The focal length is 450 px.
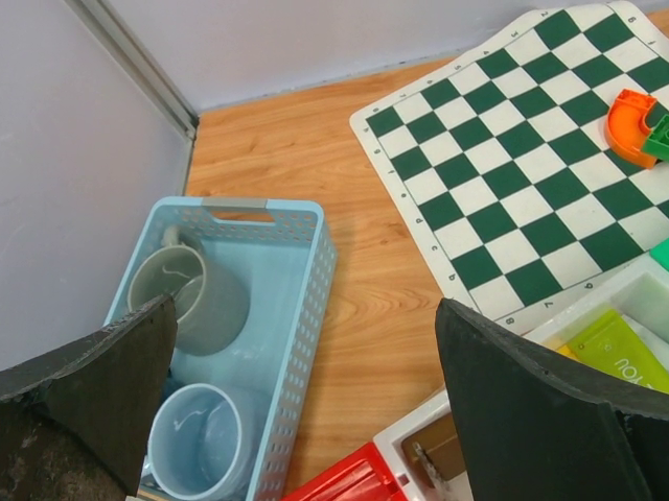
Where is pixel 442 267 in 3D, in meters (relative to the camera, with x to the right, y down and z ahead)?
(0.107, 0.017, 0.458)

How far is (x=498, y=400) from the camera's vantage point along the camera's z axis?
10.4 cm

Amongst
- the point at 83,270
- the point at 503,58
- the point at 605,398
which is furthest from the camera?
the point at 503,58

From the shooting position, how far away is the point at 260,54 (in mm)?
609

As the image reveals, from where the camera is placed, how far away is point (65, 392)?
77mm

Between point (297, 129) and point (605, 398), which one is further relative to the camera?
point (297, 129)

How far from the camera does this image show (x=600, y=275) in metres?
0.41

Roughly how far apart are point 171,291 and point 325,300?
16.6 cm

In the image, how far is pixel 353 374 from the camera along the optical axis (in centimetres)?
43.7

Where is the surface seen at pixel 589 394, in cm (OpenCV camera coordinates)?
(4.2, 2.4, 7.7)

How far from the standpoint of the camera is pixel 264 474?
13.98 inches

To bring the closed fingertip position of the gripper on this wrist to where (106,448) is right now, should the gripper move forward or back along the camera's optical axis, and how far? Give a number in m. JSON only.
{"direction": "back", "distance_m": 0.056}

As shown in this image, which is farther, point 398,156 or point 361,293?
point 398,156

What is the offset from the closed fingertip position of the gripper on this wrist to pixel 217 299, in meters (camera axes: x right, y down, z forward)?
(-0.107, 0.030, 0.295)

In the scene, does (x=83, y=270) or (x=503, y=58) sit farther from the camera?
(x=503, y=58)

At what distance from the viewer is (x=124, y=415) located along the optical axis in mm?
103

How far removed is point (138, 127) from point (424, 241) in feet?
1.37

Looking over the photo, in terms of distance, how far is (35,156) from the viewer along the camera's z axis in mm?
446

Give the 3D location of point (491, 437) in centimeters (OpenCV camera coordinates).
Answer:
(3.6, 4.4, 10.6)

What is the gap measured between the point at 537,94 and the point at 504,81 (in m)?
0.04

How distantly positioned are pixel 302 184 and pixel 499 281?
257mm

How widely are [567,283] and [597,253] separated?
40 millimetres

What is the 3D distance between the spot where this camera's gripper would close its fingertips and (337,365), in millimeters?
312

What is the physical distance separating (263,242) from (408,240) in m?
0.16

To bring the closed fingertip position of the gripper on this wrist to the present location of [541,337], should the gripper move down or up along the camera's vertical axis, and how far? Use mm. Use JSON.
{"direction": "down", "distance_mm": 44}

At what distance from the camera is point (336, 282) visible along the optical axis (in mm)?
487

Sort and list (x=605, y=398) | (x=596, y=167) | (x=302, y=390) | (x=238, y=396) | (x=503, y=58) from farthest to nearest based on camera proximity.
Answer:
(x=503, y=58)
(x=596, y=167)
(x=302, y=390)
(x=238, y=396)
(x=605, y=398)
